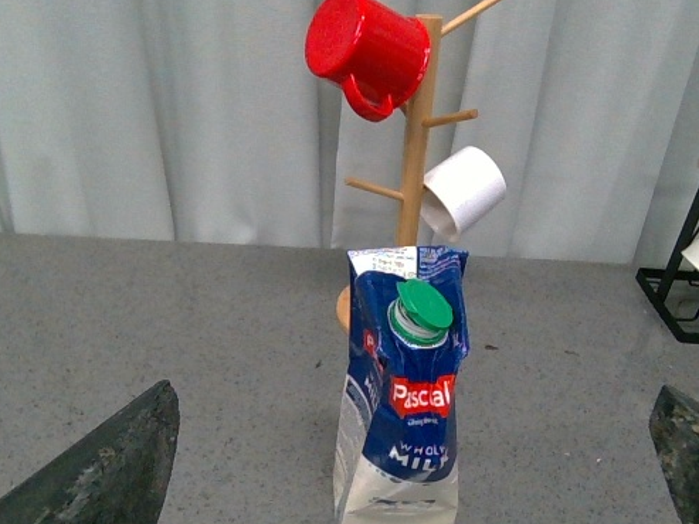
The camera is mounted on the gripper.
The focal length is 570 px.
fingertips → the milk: 17.6 cm.
